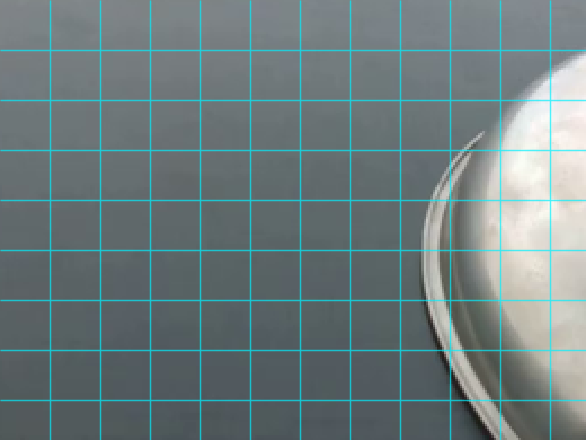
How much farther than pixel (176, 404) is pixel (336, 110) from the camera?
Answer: roughly 0.094 m
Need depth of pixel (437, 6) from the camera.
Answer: roughly 0.351 m
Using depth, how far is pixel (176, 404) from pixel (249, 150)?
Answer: roughly 0.090 m
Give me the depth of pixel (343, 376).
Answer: roughly 0.205 m
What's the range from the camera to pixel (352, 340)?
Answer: roughly 0.214 m
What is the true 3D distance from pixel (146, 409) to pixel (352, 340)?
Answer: roughly 0.045 m
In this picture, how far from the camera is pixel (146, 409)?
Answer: roughly 0.193 m
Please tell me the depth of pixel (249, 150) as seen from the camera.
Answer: roughly 0.268 m
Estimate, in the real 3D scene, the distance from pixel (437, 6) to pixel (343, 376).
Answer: roughly 0.182 m
